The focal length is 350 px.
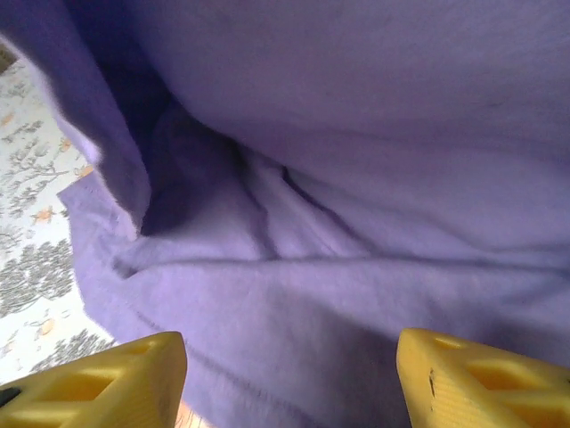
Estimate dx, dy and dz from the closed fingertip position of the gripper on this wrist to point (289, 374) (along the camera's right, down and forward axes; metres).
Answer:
(0.000, 0.030, 0.049)

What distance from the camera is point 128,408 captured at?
0.207 ft

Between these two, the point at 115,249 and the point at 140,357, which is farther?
the point at 115,249

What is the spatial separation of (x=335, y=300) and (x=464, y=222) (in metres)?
0.06

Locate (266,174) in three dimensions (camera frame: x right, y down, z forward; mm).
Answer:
(-12, -22, 195)

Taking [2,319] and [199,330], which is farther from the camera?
[2,319]

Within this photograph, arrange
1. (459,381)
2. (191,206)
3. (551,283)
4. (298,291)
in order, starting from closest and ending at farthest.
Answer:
(459,381), (551,283), (298,291), (191,206)

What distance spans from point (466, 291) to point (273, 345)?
81 mm

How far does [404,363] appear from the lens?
0.09m

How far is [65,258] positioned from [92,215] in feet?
0.11

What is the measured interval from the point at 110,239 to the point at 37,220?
96 millimetres

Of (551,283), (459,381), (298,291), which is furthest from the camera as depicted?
(298,291)

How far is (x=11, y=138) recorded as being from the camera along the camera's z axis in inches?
13.72

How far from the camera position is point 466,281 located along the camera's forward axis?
0.436 ft

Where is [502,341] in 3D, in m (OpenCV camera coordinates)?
(0.076, 0.045, 0.121)

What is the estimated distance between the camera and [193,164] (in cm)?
21.2

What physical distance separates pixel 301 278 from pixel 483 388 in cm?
10.3

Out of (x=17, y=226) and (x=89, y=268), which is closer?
(x=89, y=268)

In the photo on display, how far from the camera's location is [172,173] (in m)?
0.21

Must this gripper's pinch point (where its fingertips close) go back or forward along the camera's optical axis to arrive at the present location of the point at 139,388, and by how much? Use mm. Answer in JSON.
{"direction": "back", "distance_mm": 26}

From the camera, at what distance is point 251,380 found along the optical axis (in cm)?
14.6

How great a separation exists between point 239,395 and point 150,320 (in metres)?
0.06

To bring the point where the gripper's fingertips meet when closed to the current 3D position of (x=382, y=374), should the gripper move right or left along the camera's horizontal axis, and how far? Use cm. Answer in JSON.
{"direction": "right", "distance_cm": 3.4}

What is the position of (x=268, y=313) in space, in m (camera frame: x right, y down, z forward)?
(-0.009, 0.045, 0.158)

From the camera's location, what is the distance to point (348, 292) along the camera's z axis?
14.9cm

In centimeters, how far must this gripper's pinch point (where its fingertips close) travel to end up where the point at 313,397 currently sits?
5.5

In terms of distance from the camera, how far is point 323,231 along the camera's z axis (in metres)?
0.17
